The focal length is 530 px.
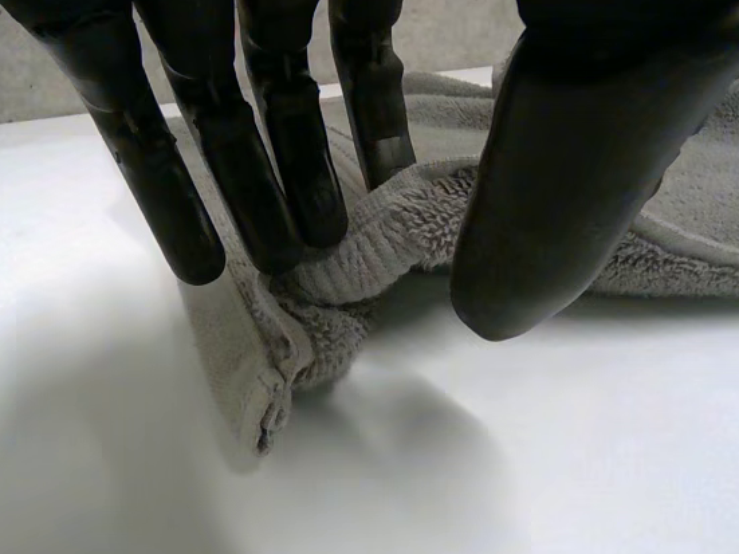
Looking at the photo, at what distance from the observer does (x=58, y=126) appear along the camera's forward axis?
1.718 feet

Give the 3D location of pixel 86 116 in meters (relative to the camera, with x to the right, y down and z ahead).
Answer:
(-0.304, -0.173, 0.561)

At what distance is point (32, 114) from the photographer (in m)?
0.546

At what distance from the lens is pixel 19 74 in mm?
529

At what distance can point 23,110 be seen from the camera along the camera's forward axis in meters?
0.541

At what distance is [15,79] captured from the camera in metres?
0.529

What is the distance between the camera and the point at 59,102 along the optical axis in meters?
0.556

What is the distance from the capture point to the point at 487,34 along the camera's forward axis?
2.762ft

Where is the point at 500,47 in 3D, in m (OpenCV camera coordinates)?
(0.214, -0.374, 0.868)

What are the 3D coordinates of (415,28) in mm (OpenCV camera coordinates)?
(65, -358, 766)

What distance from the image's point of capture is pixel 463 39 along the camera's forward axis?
820 mm

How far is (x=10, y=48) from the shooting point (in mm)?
518
